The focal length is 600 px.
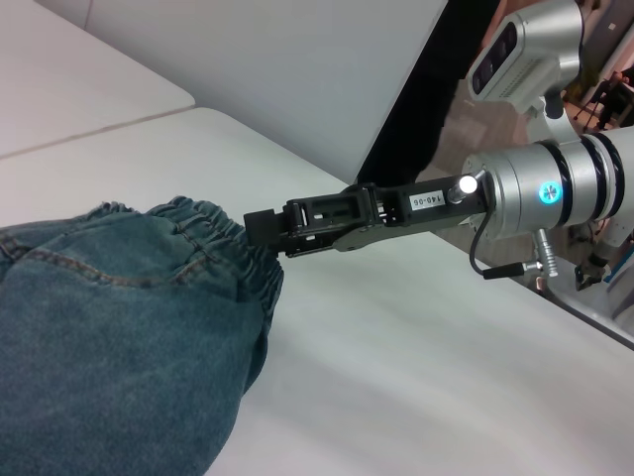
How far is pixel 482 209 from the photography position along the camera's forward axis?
0.33 m

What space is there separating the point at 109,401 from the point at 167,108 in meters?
0.45

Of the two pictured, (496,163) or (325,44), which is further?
(325,44)

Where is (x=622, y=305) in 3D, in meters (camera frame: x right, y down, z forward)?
(1.285, 0.262, 2.508)

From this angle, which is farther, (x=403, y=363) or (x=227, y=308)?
(x=403, y=363)

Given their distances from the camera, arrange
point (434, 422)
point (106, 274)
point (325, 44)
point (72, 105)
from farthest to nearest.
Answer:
point (325, 44), point (72, 105), point (434, 422), point (106, 274)

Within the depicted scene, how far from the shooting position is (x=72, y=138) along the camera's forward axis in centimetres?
50.6

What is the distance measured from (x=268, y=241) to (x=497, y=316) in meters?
0.31

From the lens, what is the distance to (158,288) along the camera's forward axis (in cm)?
31.9

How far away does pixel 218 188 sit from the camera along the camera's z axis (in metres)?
0.54

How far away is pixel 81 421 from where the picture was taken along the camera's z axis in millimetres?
237

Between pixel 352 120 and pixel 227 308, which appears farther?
pixel 352 120

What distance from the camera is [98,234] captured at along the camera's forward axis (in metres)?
0.34

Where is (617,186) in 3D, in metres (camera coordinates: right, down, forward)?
(0.165, -0.030, 0.327)

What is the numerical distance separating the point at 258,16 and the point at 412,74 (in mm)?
181

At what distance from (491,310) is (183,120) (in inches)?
14.24

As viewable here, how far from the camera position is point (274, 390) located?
0.36m

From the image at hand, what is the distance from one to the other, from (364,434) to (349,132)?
40.7cm

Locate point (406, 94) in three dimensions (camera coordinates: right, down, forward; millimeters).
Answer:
(106, -163, 668)

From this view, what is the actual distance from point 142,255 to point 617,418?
1.296 ft

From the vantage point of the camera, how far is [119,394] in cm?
25.4

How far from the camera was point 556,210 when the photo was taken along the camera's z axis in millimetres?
330

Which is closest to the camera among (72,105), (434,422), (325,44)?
(434,422)
